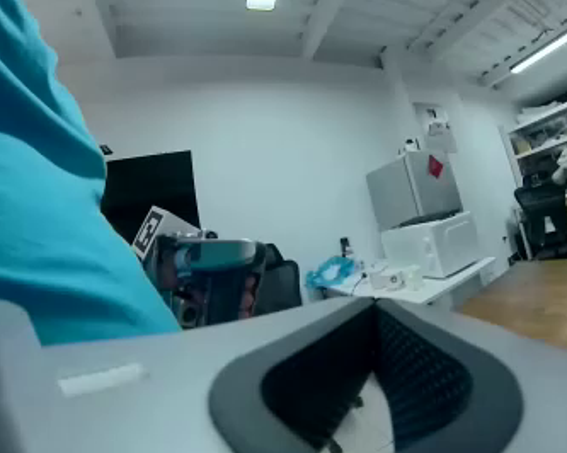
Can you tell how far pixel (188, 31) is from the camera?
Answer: Depth: 8.2 ft.
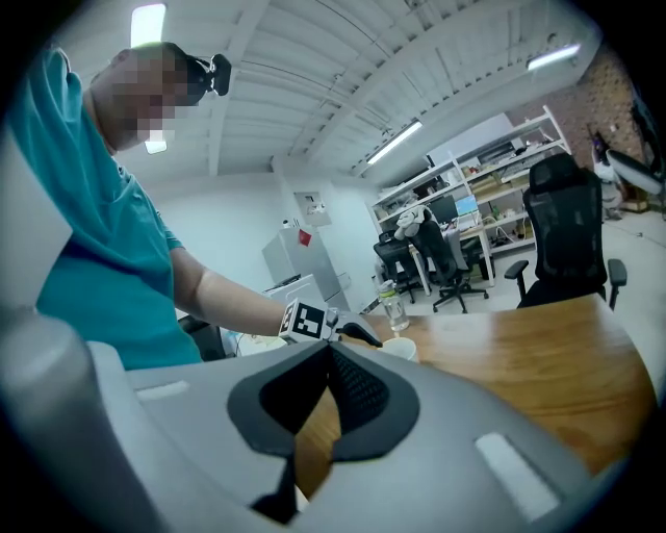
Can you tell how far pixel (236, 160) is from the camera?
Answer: Depth: 8.1 ft.
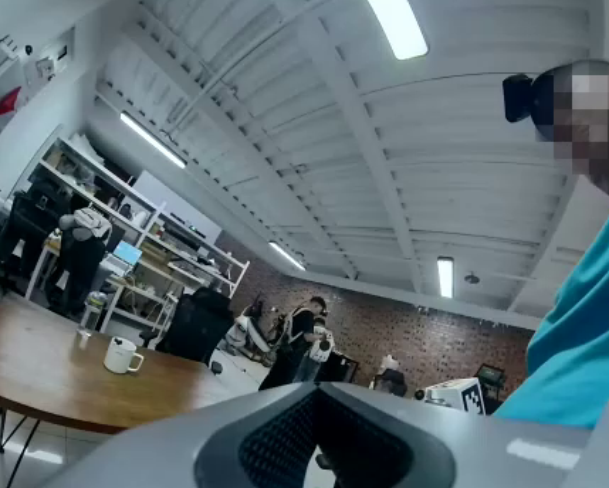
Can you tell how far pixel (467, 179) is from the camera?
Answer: Depth: 7.3 ft.
